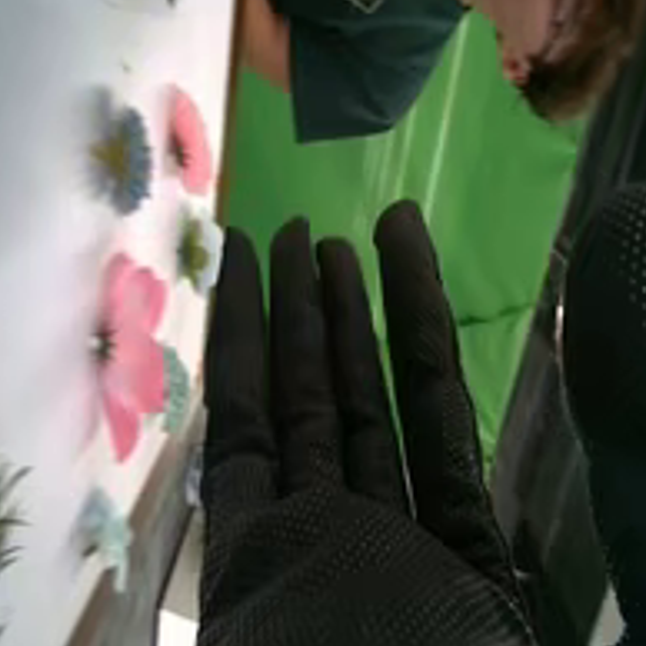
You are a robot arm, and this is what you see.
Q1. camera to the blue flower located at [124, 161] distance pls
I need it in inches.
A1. 8.7 in

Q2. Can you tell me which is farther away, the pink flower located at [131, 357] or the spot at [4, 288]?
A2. The pink flower located at [131, 357]

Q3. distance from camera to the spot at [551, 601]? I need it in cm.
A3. 223.3 cm

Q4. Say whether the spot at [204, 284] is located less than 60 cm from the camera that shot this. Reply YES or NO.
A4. YES

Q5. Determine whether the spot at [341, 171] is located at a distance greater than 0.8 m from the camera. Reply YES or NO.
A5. YES

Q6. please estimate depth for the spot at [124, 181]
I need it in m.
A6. 0.222 m

